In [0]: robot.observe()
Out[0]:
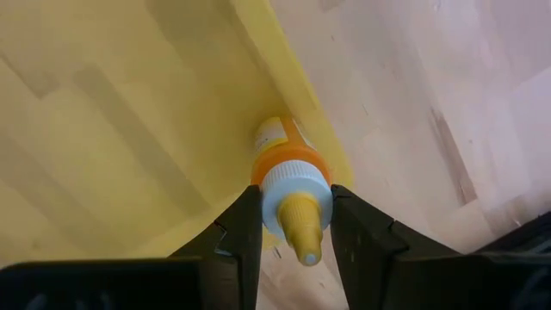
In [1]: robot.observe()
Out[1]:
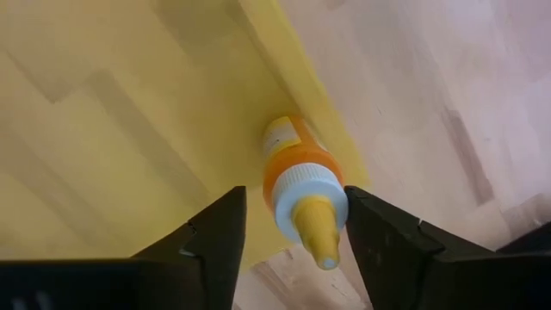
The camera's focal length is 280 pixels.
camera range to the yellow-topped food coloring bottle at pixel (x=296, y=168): 10.5 cm
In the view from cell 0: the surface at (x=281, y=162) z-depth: 10.7 cm
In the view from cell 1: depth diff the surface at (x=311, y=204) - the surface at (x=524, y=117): -10.1 cm
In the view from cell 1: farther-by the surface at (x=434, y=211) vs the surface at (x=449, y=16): 4.1 cm
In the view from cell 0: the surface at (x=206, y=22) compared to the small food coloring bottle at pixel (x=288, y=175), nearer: the small food coloring bottle at pixel (x=288, y=175)
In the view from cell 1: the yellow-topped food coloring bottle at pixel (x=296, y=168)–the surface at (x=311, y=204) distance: 1.6 cm
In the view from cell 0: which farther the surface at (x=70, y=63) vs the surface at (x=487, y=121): the surface at (x=487, y=121)
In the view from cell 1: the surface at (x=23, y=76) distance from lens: 16.9 cm
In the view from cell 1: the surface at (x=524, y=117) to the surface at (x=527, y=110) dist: 0.5 cm
